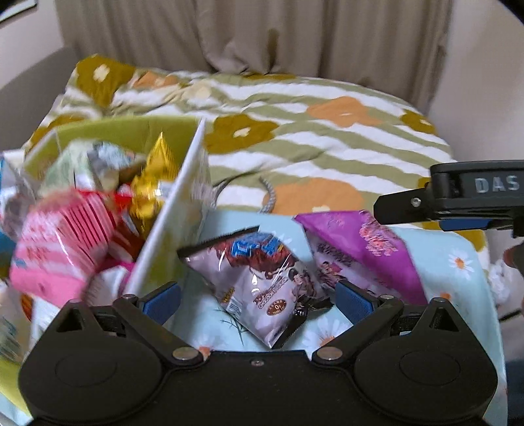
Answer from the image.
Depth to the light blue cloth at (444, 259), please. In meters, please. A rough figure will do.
Maybe 0.27m.
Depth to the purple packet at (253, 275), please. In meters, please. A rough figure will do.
Maybe 0.20m.
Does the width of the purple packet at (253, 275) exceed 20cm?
nope
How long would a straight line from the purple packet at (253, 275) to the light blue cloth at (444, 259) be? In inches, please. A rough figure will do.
approx 11in
